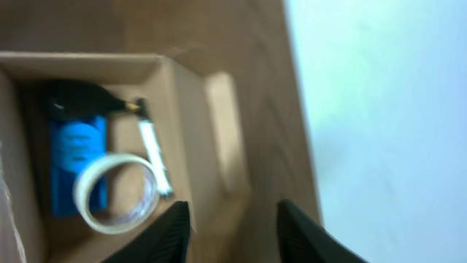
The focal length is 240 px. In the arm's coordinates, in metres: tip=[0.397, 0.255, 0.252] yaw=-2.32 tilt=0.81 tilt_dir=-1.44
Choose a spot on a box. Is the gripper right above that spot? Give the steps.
Box: at (184, 83)
Spot straight below the gripper: (121, 183)
Gap right in the image ≈ 0.049 m
Gap up in the image ≈ 0.123 m
Image right, in the arm's axes = (cos(yaw), sin(yaw)) = (cos(-2.32), sin(-2.32)) = (-0.681, -0.732)
Image up, in the arm's axes = (-sin(yaw), cos(yaw)) = (0.732, -0.681)
Move = gap right × image right + gap up × image up = 0.049 × (-0.681, -0.732) + 0.123 × (0.732, -0.681) = (0.057, -0.120) m
Goal = tip + move = (0.397, 0.255) + (0.057, -0.120) = (0.454, 0.135) m
Length of the move = √(0.057² + (-0.120)²) = 0.133 m
Lined up (within 0.02 m)? 0.133 ≥ 0.02, so no
